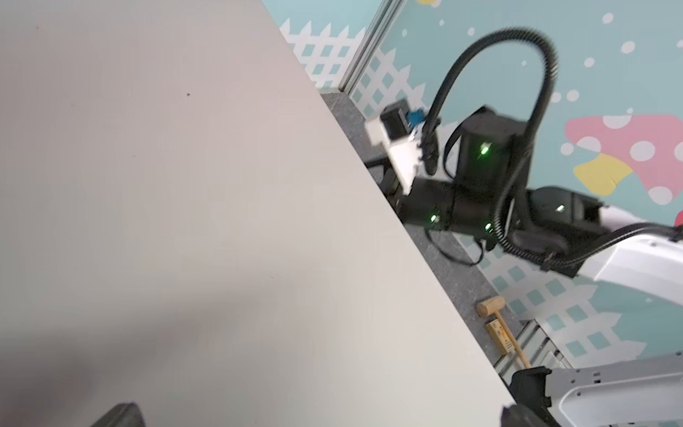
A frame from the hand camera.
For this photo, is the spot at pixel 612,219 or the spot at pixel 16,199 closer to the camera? the spot at pixel 16,199
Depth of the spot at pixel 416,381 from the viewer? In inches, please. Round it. 7 inches
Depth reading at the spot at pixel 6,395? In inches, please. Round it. 4 inches
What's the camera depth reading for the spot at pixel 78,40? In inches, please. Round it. 8 inches
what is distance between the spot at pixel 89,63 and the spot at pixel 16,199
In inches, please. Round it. 4 inches
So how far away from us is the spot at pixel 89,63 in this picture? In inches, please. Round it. 8 inches
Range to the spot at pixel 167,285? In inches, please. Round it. 6 inches
